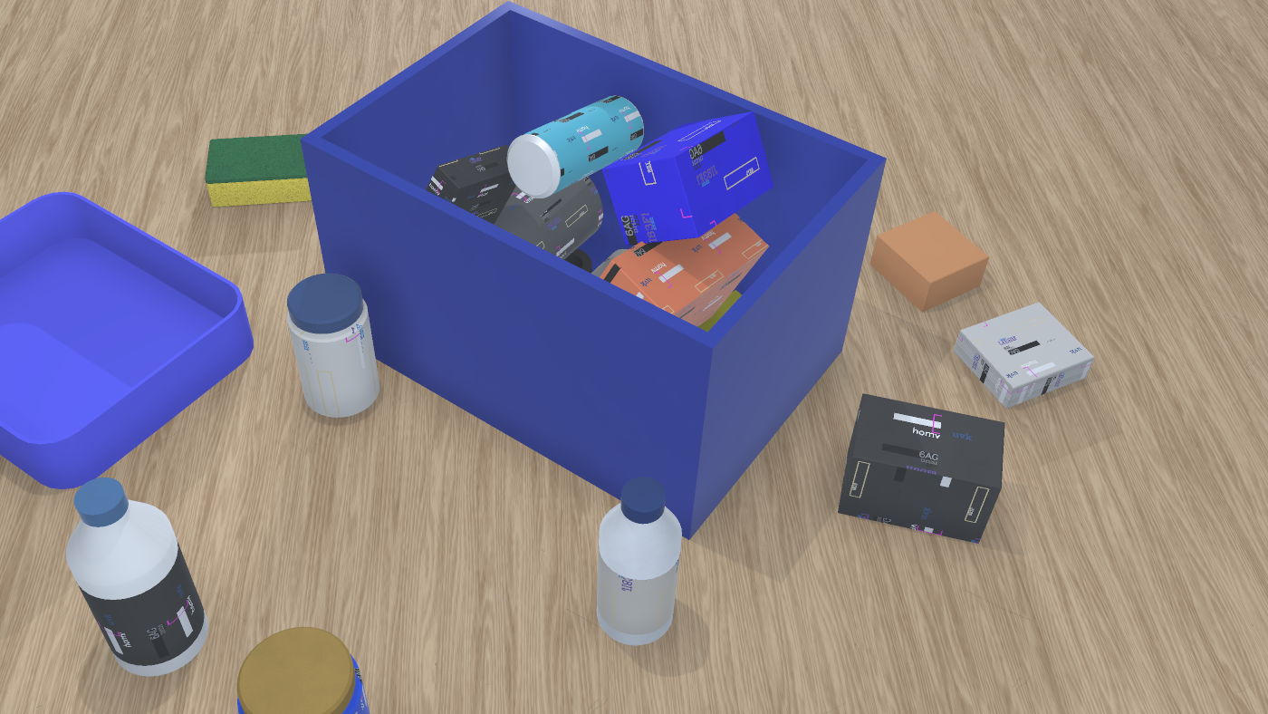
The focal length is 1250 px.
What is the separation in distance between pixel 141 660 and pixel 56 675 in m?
0.069

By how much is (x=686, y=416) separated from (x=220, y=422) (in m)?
0.420

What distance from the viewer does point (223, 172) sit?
122.9 cm

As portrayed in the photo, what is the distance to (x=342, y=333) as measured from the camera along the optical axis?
0.996m

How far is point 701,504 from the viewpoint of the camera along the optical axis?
3.201 feet

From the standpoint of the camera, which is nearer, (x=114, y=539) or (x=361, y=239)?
(x=114, y=539)

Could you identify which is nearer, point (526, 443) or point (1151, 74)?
point (526, 443)

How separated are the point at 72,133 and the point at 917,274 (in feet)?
2.918

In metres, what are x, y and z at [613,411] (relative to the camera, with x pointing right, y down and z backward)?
(-0.015, 0.042, -0.946)

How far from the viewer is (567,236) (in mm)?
1125

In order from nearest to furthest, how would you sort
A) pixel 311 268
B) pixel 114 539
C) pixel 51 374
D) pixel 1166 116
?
pixel 114 539, pixel 51 374, pixel 311 268, pixel 1166 116

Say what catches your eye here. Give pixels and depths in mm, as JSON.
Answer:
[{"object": "jar", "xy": [332, 344], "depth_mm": 995}]

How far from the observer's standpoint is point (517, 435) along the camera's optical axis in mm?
1050

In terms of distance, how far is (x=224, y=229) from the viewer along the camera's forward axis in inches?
48.25

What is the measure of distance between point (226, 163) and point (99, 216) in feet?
0.447

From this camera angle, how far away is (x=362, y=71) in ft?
4.665

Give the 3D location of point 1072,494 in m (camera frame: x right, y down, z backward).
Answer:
(0.366, 0.114, -1.040)

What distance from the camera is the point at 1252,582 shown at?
3.234 feet
